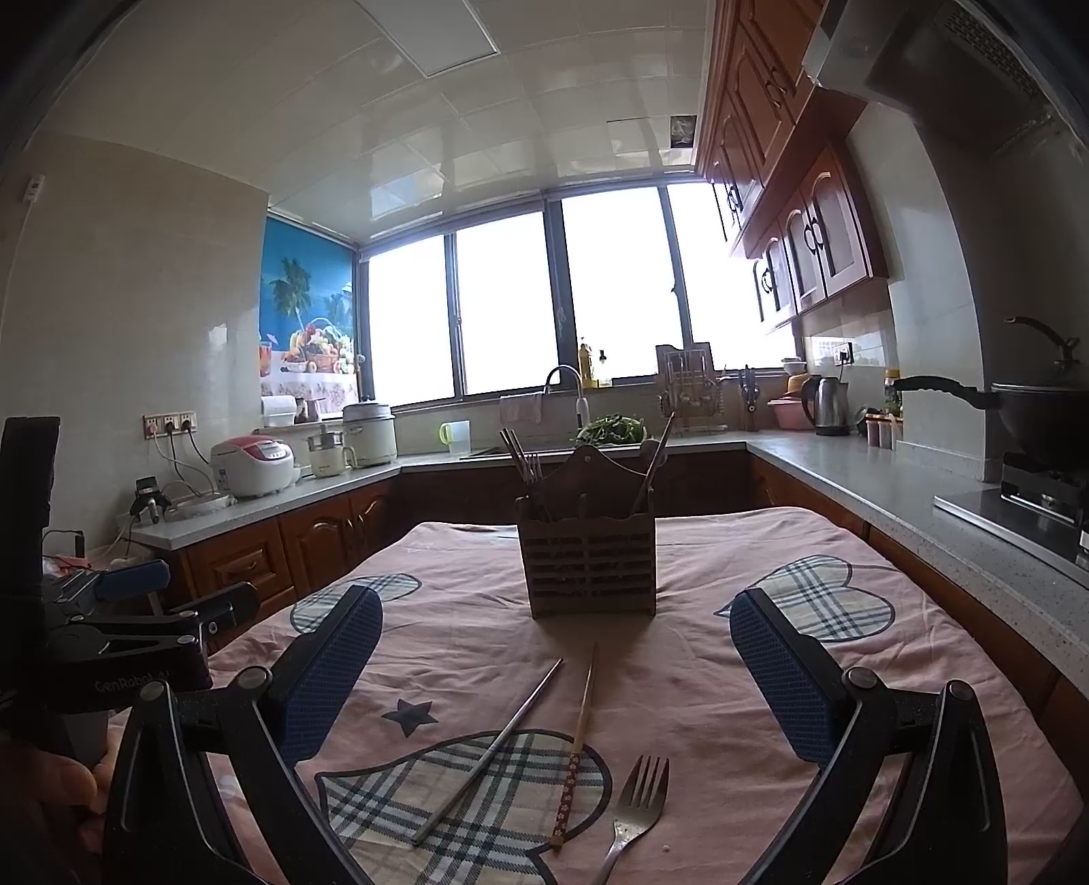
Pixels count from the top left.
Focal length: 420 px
**Tap the kettle on its left side, camera view. Does the kettle end up farther or closer, relative to the sink faucet? Return JSON.**
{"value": "farther"}

**After turning this image 90 degrees to the right, is the kettle in the bottom or top half? Return JSON.**
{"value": "bottom"}

**Suppose we store range-from-camera for the sink faucet and the kettle. Which gets the minimum of the two ranges, the sink faucet or the kettle? Return JSON.**
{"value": "the kettle"}

